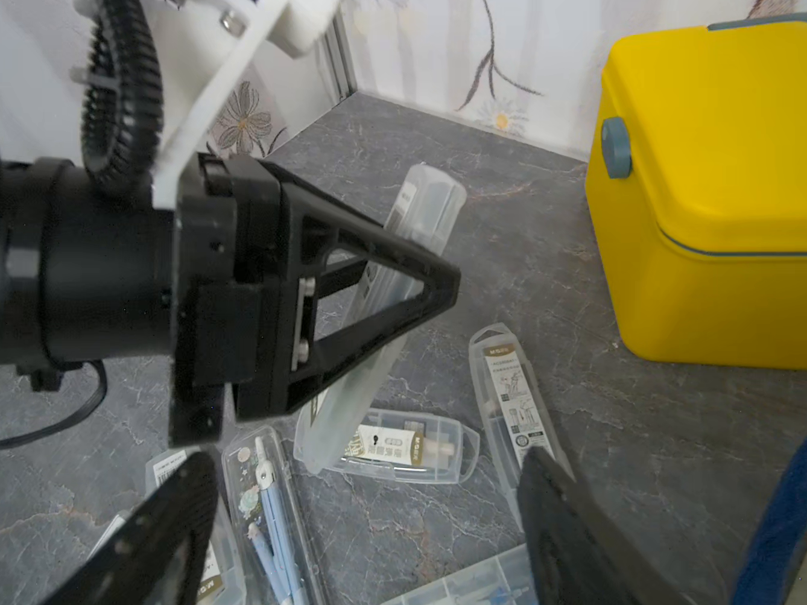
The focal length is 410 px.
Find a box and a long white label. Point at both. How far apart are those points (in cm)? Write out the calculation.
Box: at (759, 180), depth: about 22.9 cm
Long white label: at (522, 411), depth: about 30.0 cm
Difference across the image: about 18.2 cm
Depth difference = 30.0 - 22.9 = 7.1 cm
Straight-line distance = sqrt(difference across the image^2 + depth difference^2) = sqrt(18.2^2 + 7.1^2) = 19.5 cm
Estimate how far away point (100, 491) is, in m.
0.354
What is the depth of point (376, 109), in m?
0.696
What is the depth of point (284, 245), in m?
0.111
